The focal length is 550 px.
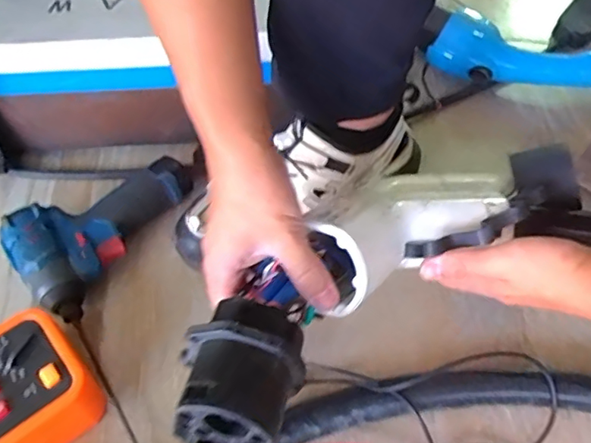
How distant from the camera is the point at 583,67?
26.79 inches

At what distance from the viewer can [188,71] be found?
0.333m

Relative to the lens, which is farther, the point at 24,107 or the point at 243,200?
the point at 24,107

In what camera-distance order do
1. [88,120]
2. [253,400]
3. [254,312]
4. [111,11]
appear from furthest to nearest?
[88,120] > [111,11] > [254,312] > [253,400]

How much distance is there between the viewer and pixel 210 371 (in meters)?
0.307

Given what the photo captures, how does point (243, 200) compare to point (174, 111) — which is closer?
point (243, 200)

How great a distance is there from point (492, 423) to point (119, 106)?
1.582 feet

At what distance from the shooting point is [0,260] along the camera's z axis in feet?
1.862

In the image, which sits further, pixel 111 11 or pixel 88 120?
pixel 88 120

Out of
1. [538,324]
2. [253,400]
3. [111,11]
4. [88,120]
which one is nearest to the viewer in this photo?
[253,400]

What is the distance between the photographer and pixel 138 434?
45.7 cm

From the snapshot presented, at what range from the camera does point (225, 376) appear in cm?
30.1

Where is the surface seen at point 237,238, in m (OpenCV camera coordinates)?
(-0.039, 0.011, 0.362)

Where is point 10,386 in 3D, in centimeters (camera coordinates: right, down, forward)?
(-22.1, 12.8, 42.3)

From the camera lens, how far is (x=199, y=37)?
0.325m

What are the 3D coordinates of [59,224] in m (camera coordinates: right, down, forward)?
(-0.229, 0.003, 0.528)

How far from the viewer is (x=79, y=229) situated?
1.724ft

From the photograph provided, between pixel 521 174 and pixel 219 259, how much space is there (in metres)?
0.292

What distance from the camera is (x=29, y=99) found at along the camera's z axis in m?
0.590

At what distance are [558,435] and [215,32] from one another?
1.351 ft

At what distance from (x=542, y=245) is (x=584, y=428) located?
0.189 metres

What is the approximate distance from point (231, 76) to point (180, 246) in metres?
0.229

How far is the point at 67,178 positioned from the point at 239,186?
14.24 inches
